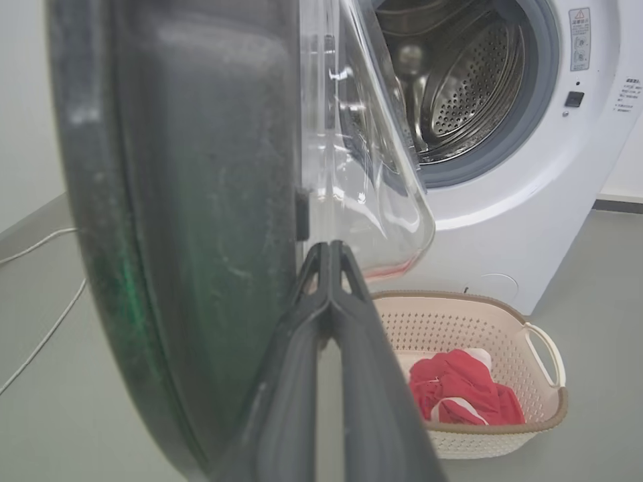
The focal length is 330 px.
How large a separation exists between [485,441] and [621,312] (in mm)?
615

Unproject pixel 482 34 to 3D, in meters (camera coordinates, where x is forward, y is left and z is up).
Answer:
(0.703, -0.366, 0.472)

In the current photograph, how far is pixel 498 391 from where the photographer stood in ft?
1.756

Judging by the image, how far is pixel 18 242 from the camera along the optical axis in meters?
0.938

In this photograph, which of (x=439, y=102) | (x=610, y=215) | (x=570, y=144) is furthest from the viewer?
(x=610, y=215)

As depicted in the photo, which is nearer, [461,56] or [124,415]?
[124,415]

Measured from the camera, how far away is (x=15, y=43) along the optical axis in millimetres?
797

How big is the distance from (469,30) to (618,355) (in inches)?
31.29

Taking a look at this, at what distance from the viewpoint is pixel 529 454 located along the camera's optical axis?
51.3 cm

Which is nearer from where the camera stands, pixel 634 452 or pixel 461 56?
pixel 634 452

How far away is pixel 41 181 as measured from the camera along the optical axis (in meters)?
0.952

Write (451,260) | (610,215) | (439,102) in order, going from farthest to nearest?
(610,215), (439,102), (451,260)

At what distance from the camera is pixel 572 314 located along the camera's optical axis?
0.750 m

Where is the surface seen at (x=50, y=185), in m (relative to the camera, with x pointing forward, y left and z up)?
(0.979, 0.805, 0.164)

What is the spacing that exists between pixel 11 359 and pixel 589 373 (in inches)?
45.69

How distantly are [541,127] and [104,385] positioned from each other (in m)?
0.882

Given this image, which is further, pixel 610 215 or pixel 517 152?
pixel 610 215

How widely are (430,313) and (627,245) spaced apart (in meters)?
0.859

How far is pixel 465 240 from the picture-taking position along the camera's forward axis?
615mm

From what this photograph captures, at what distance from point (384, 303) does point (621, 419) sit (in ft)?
1.586

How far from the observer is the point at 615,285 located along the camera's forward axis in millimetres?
827

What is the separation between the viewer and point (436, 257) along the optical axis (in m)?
0.646

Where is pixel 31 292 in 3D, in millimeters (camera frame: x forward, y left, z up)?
(808, 708, -125)
